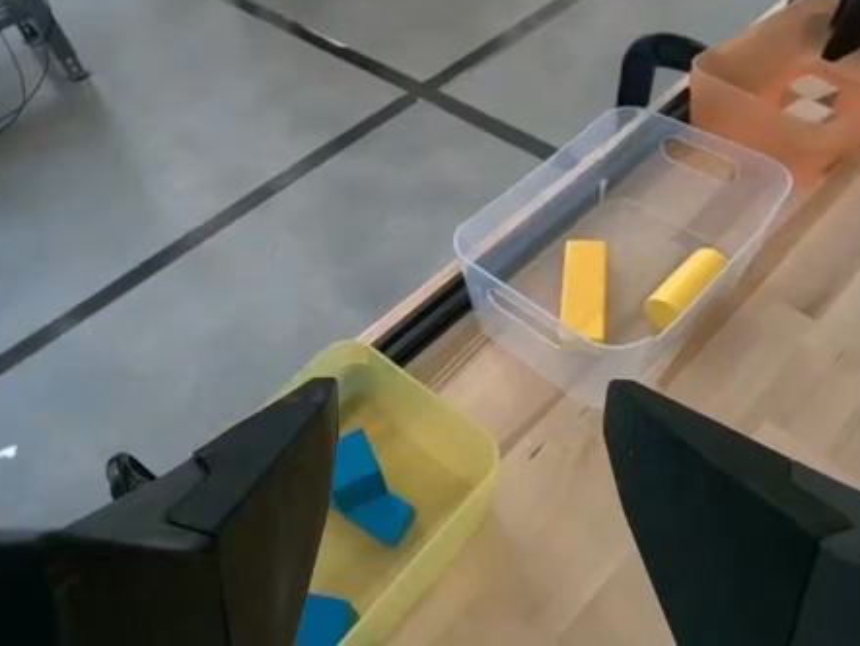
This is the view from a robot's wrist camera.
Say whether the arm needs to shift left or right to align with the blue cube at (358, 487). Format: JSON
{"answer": "left"}
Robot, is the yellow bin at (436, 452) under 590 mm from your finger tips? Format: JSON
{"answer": true}
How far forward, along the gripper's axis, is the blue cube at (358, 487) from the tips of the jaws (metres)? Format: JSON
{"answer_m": 0.194}
